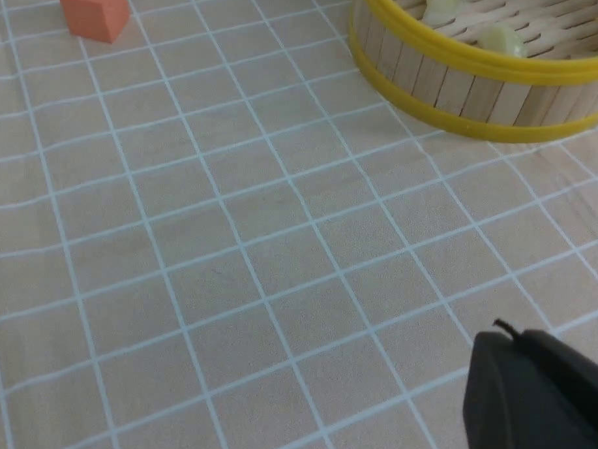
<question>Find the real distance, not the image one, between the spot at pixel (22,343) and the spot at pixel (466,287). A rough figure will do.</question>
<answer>25 cm.</answer>
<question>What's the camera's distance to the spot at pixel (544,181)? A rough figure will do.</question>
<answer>40 cm.</answer>
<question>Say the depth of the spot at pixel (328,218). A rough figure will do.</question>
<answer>37 cm.</answer>
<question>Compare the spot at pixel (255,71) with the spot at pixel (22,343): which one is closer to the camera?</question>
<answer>The spot at pixel (22,343).</answer>
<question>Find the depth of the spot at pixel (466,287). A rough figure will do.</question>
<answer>35 cm.</answer>
